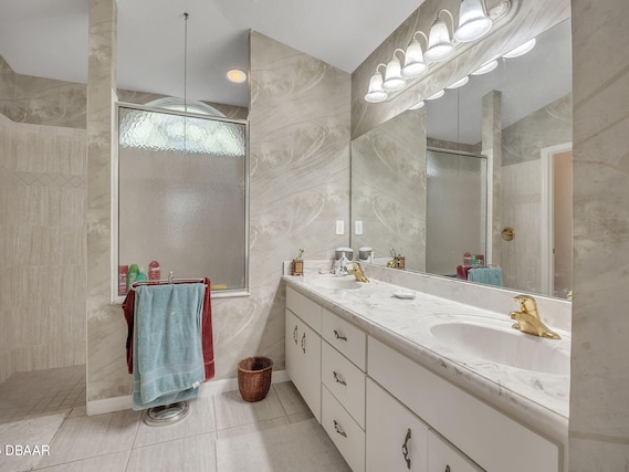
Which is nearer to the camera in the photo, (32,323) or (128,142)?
(128,142)

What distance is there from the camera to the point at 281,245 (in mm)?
2343

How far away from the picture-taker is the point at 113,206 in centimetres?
194

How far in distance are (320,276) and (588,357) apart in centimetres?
197

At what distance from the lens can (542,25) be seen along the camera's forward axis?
116 cm

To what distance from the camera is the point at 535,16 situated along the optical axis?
1.18 metres

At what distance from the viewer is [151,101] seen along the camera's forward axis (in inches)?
112

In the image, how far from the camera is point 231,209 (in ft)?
7.39

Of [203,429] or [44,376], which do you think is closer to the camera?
[203,429]

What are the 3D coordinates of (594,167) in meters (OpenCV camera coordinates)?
(0.35, -0.08, 0.38)

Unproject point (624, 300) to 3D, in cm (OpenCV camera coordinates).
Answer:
(35, 7, 35)

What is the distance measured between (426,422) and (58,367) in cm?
301

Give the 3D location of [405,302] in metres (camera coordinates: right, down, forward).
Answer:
(0.44, 0.33, 1.49)

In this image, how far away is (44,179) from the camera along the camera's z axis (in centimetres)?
244

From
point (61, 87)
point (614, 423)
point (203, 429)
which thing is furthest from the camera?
point (61, 87)

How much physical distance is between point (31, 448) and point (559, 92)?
2920 millimetres

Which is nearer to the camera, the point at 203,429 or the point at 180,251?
the point at 203,429

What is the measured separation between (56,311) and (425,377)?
9.66ft

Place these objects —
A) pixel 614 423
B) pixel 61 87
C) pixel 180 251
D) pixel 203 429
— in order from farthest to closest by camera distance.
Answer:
pixel 61 87
pixel 180 251
pixel 203 429
pixel 614 423

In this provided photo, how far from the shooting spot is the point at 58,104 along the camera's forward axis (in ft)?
8.48

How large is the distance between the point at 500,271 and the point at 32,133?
3.37 metres

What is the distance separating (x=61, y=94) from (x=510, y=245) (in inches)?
138

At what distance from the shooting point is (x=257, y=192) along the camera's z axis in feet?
7.42
